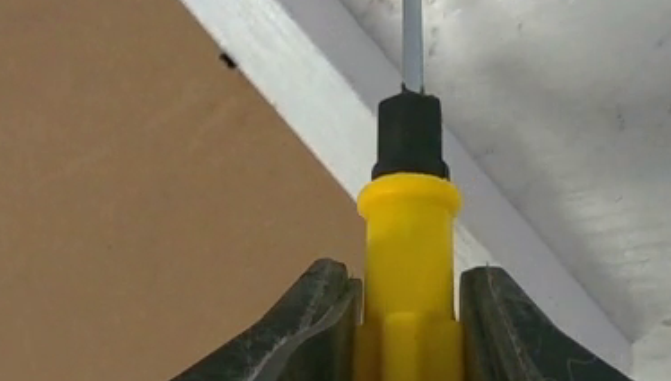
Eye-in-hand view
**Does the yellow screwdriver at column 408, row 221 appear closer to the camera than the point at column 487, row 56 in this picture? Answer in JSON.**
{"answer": true}

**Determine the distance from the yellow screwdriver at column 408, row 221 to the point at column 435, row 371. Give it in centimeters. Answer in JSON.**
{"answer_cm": 2.4}

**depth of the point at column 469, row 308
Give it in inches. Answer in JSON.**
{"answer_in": 4.7}

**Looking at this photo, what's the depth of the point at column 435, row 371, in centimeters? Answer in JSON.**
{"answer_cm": 11.8}

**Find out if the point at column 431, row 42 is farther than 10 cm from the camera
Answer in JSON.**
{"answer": true}

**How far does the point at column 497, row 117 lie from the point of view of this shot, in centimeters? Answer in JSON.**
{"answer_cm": 18.1}

